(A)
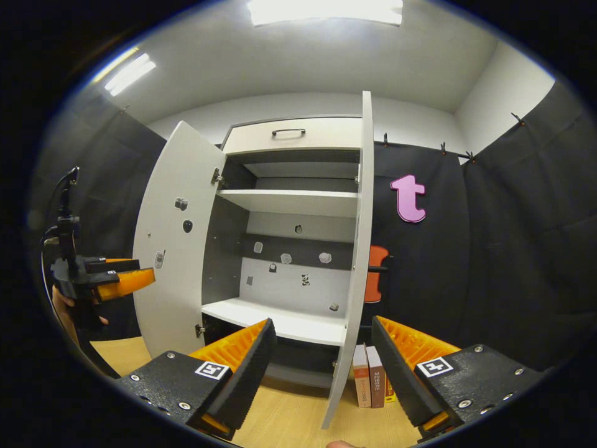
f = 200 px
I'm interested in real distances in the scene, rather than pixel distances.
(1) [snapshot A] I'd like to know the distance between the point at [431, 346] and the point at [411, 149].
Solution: 1237 mm
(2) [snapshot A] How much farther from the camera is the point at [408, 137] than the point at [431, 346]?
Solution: 1377 mm
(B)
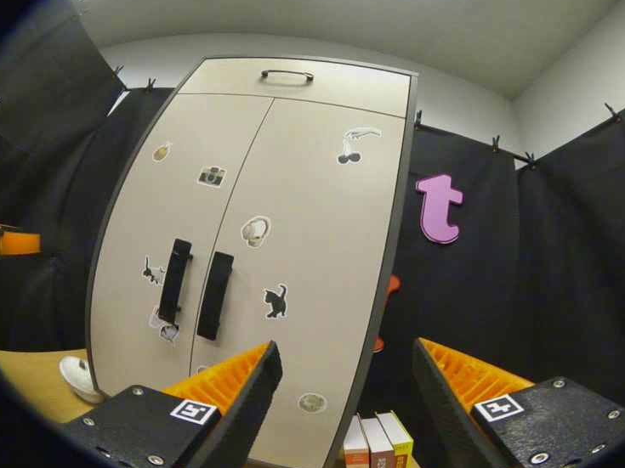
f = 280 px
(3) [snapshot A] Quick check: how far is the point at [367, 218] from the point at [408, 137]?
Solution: 1754 mm
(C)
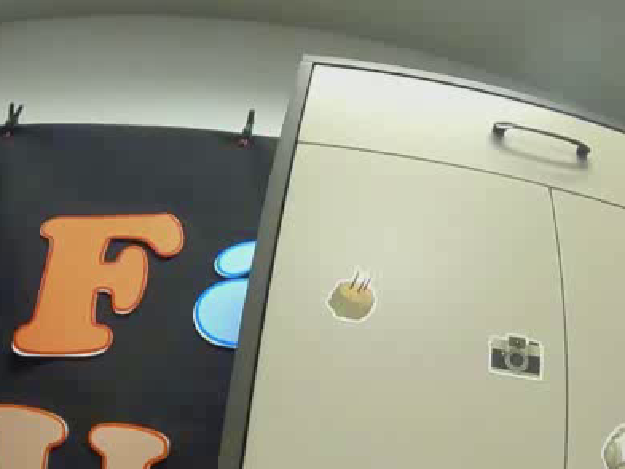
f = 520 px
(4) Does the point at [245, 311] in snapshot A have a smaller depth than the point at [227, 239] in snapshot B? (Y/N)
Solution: N
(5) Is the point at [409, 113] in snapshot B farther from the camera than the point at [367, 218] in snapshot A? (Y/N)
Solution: Y
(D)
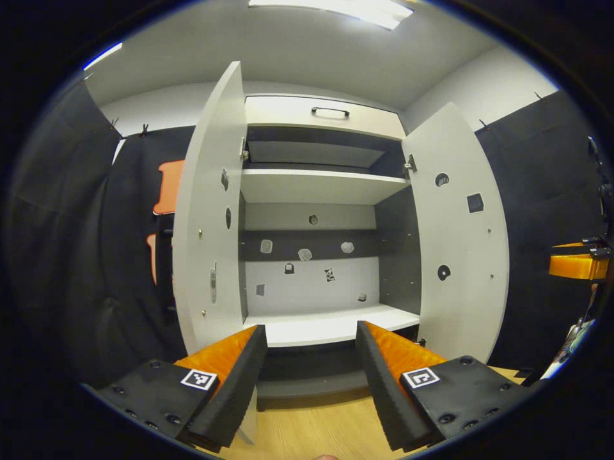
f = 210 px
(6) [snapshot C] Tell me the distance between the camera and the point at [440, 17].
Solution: 2167 mm
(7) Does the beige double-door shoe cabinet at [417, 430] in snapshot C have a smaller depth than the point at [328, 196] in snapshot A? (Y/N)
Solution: Y
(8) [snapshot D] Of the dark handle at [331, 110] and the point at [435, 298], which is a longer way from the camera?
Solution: the dark handle at [331, 110]
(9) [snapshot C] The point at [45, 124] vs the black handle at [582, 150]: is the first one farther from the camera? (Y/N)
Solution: Y
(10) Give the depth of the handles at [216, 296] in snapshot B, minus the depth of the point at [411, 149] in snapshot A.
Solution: -615 mm
